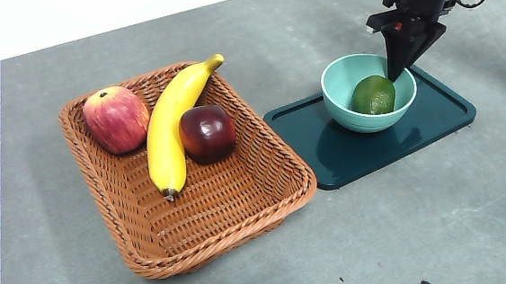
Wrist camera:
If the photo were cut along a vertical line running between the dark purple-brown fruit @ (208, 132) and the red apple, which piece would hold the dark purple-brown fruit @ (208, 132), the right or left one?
right
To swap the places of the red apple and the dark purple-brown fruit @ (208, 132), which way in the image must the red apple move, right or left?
right
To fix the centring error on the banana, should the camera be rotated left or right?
left
